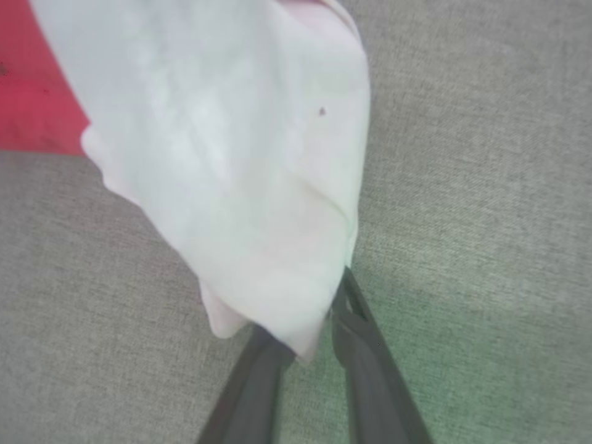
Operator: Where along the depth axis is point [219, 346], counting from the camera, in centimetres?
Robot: Looks like 12 cm.
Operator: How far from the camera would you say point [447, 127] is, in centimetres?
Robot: It's about 12 cm away.
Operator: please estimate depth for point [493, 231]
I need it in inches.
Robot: Maybe 4 in.
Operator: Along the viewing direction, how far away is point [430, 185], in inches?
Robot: Approximately 4 in.
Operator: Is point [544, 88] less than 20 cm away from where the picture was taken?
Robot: yep
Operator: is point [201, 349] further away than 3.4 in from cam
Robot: yep
